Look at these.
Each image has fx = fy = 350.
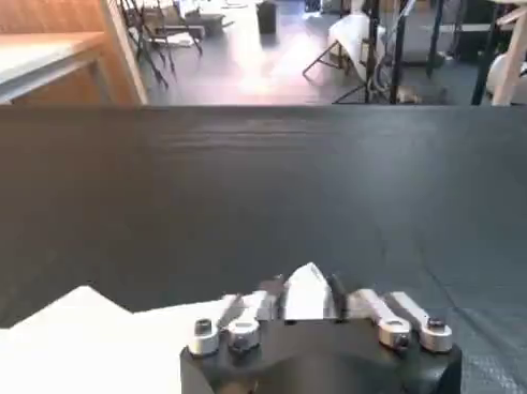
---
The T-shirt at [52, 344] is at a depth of 212mm.
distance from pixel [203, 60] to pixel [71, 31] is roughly 2778mm
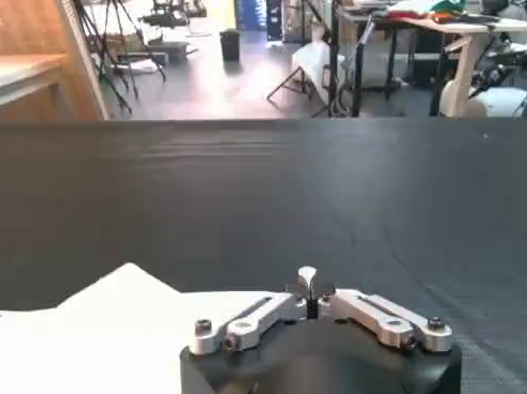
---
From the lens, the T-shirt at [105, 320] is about 215mm away.
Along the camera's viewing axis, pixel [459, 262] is 234mm out.
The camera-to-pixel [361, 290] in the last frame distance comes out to 220mm.
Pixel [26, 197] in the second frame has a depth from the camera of 352mm.
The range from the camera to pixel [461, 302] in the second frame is 205mm.
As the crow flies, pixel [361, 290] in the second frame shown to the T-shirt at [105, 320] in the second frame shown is 158mm.
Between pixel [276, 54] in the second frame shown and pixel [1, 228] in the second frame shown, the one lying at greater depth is pixel [276, 54] in the second frame shown.
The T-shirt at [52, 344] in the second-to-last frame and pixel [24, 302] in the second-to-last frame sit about 49mm from each other.
